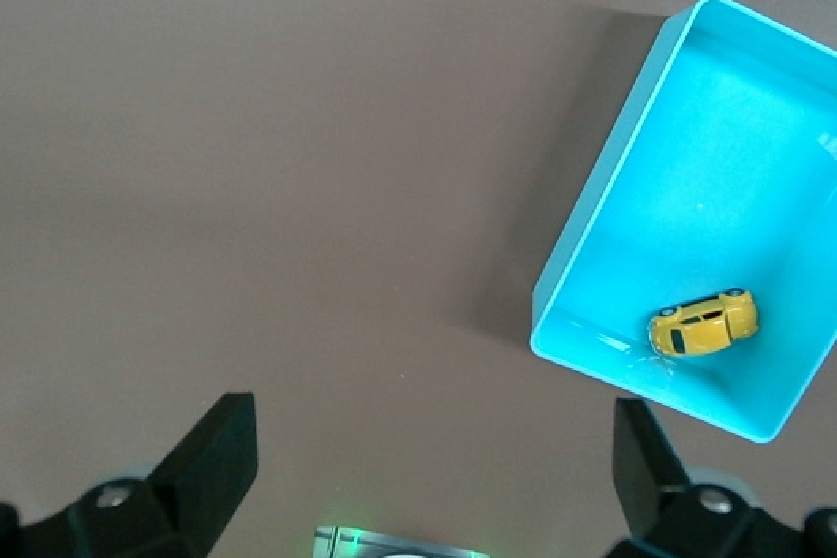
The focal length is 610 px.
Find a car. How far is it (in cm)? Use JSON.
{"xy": [700, 328], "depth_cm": 59.1}
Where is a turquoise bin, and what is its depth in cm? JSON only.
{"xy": [766, 166], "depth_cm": 58.7}
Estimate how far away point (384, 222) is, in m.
0.593
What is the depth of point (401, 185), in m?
0.586
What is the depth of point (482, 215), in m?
0.594
